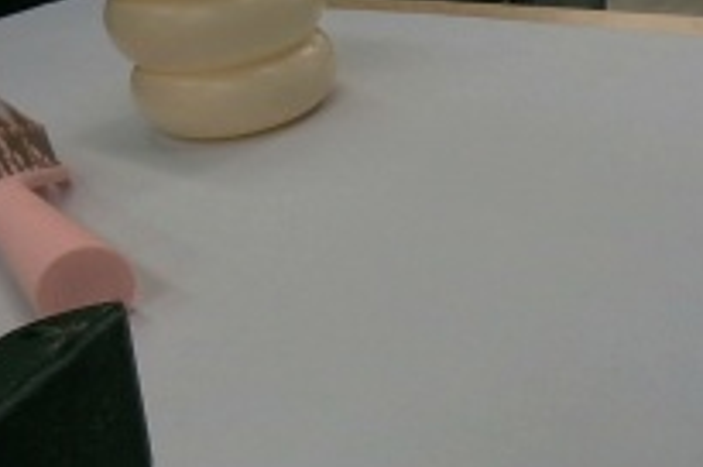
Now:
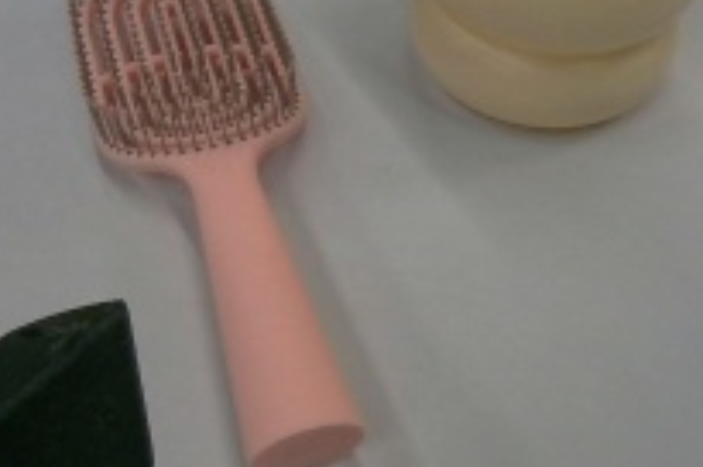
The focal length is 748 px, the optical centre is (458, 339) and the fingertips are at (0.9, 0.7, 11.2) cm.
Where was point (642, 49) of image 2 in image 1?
[304, 45]
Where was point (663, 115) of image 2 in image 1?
[348, 102]
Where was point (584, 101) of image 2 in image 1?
[277, 94]
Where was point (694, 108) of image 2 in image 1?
[371, 96]
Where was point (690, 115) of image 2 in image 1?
[370, 99]
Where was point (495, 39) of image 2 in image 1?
[192, 70]
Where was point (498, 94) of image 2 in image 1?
[212, 111]
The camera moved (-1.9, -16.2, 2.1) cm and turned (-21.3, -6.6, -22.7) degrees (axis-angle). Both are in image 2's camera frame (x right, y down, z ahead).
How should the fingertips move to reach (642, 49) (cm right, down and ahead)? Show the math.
In image 1: (304, 45)
Lens distortion: small
Corrected for the turn = (304, 45) rotated by (21.3, 6.6, 22.7) degrees = (584, -373)
Shift in y = -373 - 49 = -422 px
Pixels from centre = -373 - 339 = -712 px
Depth = (focal length * move down - pixels from centre * move ahead) / shift = (748 * (-16.2) - (-712) * 2.1) / (-422) = (-12117.6 - (-1495.2)) / (-422) = -10622.4 / (-422) = 25.2 cm
Right of the camera = (x - centre x) * depth / focal length = (642 - 458) * 25.2 / 748 = 6.2 cm
Down from the camera = (y - centre y) * depth / focal length = (49 - 339) * 25.2 / 748 = -9.8 cm
From the fingertips = (right, down, depth) - fingertips = (6.2, -9.8, 25.2) - (0.9, 0.7, 11.2) = (5.3, -10.5, 14.0) cm
Would the fingertips close on that exact spot? no
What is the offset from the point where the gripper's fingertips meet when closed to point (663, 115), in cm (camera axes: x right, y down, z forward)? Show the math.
In image 1: (348, 102)
Lens distortion: small
Corrected for the turn = (348, 102) rotated by (21.3, 6.6, 22.7) degrees = (604, -269)
Shift in y = -269 - 115 = -384 px
Pixels from centre = -269 - 339 = -608 px
Depth = (focal length * move down - pixels from centre * move ahead) / shift = (748 * (-16.2) - (-608) * 2.1) / (-384) = (-12117.6 - (-1276.8)) / (-384) = -10840.8 / (-384) = 28.2 cm
Right of the camera = (x - centre x) * depth / focal length = (663 - 458) * 28.2 / 748 = 7.7 cm
Down from the camera = (y - centre y) * depth / focal length = (115 - 339) * 28.2 / 748 = -8.4 cm
From the fingertips = (right, down, depth) - fingertips = (7.7, -8.4, 28.2) - (0.9, 0.7, 11.2) = (6.8, -9.1, 17.0) cm
Would the fingertips close on that exact spot? no
